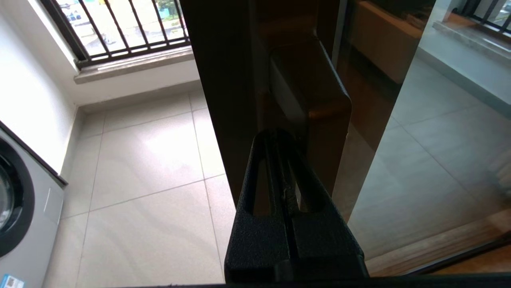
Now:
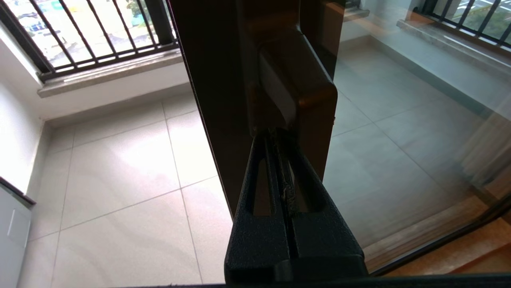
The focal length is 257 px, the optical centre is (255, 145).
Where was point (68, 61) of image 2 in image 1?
[104, 50]
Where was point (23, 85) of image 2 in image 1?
[61, 71]
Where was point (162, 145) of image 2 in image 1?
[188, 136]
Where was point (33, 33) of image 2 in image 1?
[74, 22]
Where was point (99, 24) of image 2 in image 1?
[134, 14]
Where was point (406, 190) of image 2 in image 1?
[434, 197]
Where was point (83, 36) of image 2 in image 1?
[119, 26]
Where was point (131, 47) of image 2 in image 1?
[163, 39]
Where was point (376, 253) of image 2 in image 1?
[400, 259]
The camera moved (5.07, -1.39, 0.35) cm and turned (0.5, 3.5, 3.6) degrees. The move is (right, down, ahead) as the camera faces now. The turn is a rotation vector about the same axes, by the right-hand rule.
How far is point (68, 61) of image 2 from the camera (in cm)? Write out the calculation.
Same point in image 1: (104, 50)
Lens distortion: small
Without the rotation = (104, 50) rotated by (-0.5, -3.5, -3.6) degrees = (77, 59)
Shift in x = 77 − 68 = 9 px, too small to triangulate
Depth ≈ 167.1 cm
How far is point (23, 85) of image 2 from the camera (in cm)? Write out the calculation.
Same point in image 1: (61, 71)
Lens distortion: small
Without the rotation = (61, 71) rotated by (-0.5, -3.5, -3.6) degrees = (31, 83)
Shift in x = 31 − 23 = 8 px, too small to triangulate
Depth ≈ 156.1 cm
